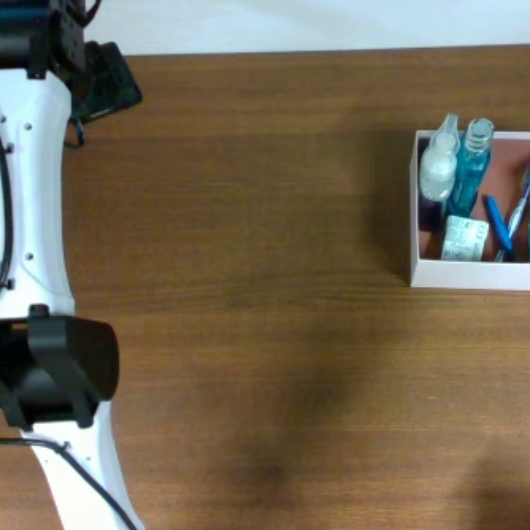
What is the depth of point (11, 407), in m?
0.552
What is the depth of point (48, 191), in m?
0.521
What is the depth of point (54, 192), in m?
0.533
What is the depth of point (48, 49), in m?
0.518
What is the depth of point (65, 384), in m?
0.531
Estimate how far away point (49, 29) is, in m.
0.524
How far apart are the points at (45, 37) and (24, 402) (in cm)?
27.1
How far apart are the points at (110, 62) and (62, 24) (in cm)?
20.8
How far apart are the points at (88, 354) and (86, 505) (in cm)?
16.7
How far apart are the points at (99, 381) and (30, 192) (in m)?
0.148
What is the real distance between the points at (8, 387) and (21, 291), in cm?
8.4
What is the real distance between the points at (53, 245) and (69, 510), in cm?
24.1
